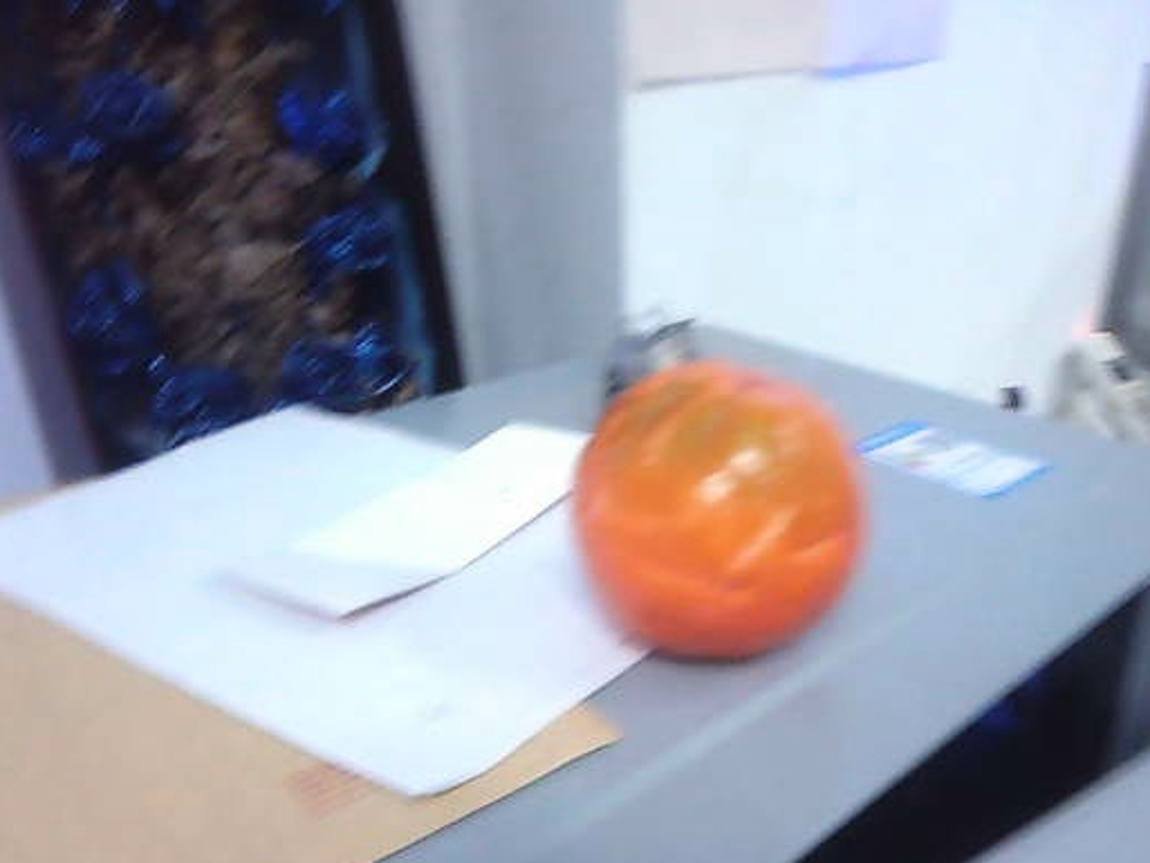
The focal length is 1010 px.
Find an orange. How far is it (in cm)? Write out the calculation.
Pixel: (713, 509)
Edges: (718, 362), (718, 657)
Size in pixels = 657 - 362 = 295 px
True size ≈ 7.3 cm
Distance = focal length * true size / size in pixels = 1010 * 7.3 / 295 = 25.0 cm
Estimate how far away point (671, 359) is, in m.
0.447
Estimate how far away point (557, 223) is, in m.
0.669
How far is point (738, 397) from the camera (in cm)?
24.2
